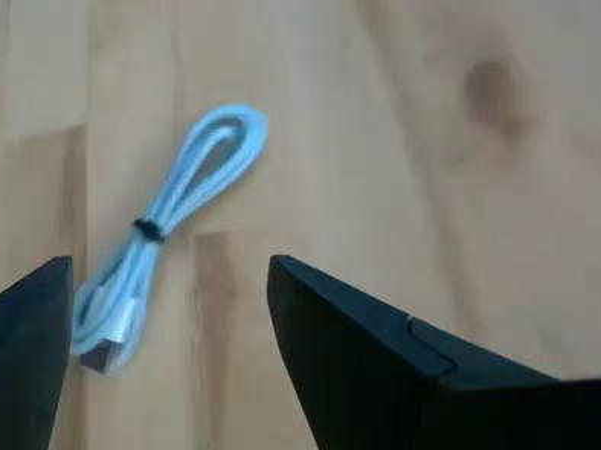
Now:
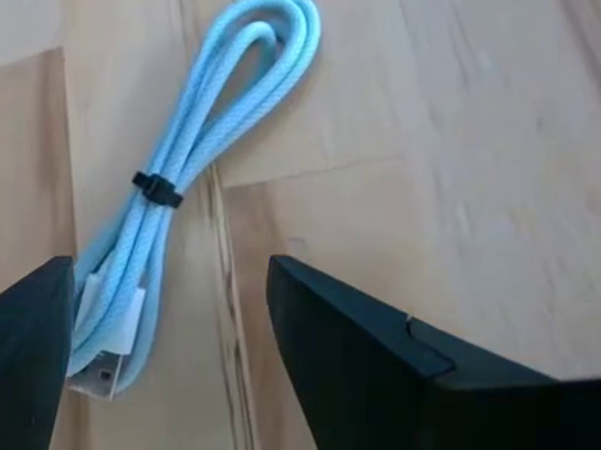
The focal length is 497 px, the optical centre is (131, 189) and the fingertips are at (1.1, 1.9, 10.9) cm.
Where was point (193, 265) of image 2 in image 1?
[170, 286]
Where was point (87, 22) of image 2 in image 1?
[106, 109]
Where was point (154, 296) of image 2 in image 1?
[143, 305]
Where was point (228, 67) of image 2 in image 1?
[203, 154]
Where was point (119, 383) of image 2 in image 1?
[113, 363]
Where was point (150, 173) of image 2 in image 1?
[146, 218]
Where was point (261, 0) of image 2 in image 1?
[227, 113]
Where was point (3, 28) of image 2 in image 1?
[42, 106]
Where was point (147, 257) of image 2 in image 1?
[139, 277]
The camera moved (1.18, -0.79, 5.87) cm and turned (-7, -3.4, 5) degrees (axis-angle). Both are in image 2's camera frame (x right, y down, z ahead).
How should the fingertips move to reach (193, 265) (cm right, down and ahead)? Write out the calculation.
Match in image 1: (170, 286)
Lens distortion: small
With the camera's turn undone = (170, 286) rotated by (7, 3.4, -5) degrees = (205, 220)
Shift in y = 220 − 265 = -45 px
Pixels from centre = 220 − 189 = 31 px
Depth = (focal length × move down − pixels from centre × move ahead) / shift = (497 × (-0.79) − 31 × 5.87) / (-45) = (-392.63 − 181.97) / (-45) = -574.6 / (-45) = 12.8 cm
Right of the camera = (x − centre x) × depth / focal length = (193 − 131) × 12.8 / 497 = 1.6 cm
Down from the camera = (y − centre y) × depth / focal length = (265 − 189) × 12.8 / 497 = 2.0 cm
Offset = (right, down, depth) − fingertips = (1.6, 2.0, 12.8) − (1.1, 1.9, 10.9) = (0.5, 0.1, 1.9) cm
Between the fingers? no
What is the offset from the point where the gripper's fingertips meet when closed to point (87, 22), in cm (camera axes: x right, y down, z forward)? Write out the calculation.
Match in image 1: (106, 109)
Lens distortion: small
With the camera's turn undone = (106, 109) rotated by (7, 3.4, -5) degrees = (125, 47)
Shift in x = 125 − 87 = 38 px
Pixels from centre = 125 − 131 = -6 px
Depth = (focal length × move right − pixels from centre × move ahead) / shift = (497 × 1.18 − (-6) × 5.87) / 38 = (586.46 − (-35.22)) / 38 = 621.68 / 38 = 16.4 cm
Right of the camera = (x − centre x) × depth / focal length = (87 − 131) × 16.4 / 497 = -1.5 cm
Down from the camera = (y − centre y) × depth / focal length = (22 − 189) × 16.4 / 497 = -5.5 cm
Offset = (right, down, depth) − fingertips = (-1.5, -5.5, 16.4) − (1.1, 1.9, 10.9) = (-2.6, -7.4, 5.5) cm
Between the fingers? no
